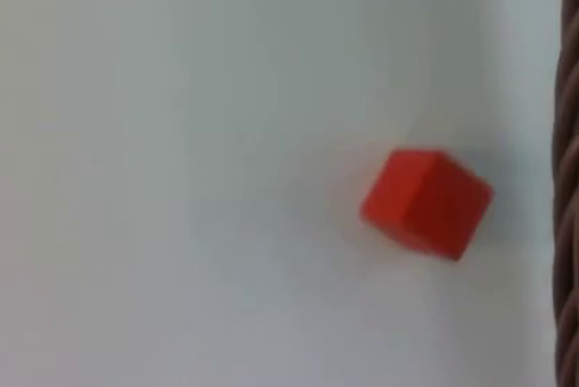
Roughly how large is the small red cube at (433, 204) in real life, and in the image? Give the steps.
Actual span ≈ 4.3 cm
Edge pixels: (378, 172), (475, 229)
Span in pixels = √((475 - 378)² + (229 - 172)²) = 113 px
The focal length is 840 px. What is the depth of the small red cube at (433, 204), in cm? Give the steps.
Distance from the camera = focal length × actual span / span in pixels = 840 × 4.3 / 113 = 32.0 cm
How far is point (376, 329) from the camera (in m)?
0.32
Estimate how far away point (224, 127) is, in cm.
29.8
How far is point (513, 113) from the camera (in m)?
0.36
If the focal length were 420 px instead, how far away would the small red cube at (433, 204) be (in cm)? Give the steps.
Distance from the camera = focal length × actual span / span in pixels = 420 × 4.3 / 113 = 16.0 cm
